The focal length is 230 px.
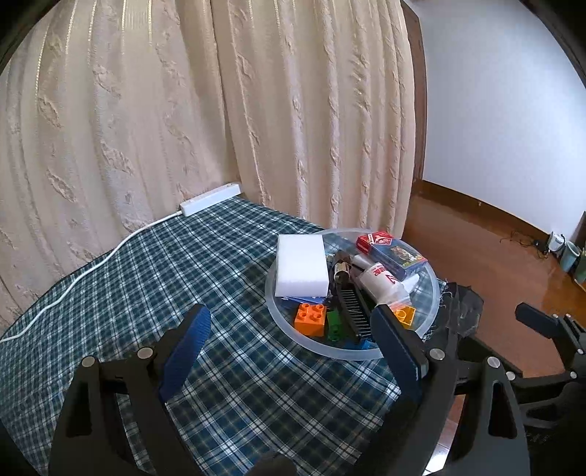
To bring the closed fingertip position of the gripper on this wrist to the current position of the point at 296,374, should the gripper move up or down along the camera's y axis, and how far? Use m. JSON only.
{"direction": "down", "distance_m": 0.101}

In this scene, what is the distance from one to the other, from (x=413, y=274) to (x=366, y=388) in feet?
0.50

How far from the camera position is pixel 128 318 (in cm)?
27.7

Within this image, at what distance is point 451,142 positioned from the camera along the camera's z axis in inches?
65.46

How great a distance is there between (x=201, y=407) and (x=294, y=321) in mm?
142

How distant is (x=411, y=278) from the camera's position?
254 millimetres

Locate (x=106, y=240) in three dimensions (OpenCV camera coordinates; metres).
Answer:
(-0.463, -0.007, 0.431)

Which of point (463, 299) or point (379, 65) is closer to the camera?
point (463, 299)

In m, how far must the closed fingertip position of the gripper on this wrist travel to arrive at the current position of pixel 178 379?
0.08

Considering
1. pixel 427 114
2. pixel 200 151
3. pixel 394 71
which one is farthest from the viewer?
pixel 427 114

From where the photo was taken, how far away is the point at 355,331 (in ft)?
0.63

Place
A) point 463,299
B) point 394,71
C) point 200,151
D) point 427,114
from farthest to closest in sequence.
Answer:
point 427,114 > point 394,71 > point 200,151 > point 463,299

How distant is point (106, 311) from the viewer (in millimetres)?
288

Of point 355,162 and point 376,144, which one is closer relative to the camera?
point 355,162

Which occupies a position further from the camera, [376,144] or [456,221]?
[456,221]

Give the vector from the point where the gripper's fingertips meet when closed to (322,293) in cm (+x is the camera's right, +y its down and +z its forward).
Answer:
(3.6, 1.9, 10.6)

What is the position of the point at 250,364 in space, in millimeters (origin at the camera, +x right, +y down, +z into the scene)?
(-42, 134, 220)

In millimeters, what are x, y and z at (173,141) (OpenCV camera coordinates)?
(-288, -254, 460)

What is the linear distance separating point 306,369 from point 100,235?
0.55 meters

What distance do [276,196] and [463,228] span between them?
6.152ft

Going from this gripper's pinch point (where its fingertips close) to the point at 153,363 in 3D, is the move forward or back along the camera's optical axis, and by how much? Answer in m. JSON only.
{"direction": "back", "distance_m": 0.070}

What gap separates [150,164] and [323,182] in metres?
0.60

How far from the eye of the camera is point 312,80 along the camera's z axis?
0.59 meters

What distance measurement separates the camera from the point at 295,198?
0.70m

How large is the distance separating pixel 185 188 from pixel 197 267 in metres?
0.29

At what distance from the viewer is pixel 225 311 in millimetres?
285

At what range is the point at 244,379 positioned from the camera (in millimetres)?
205
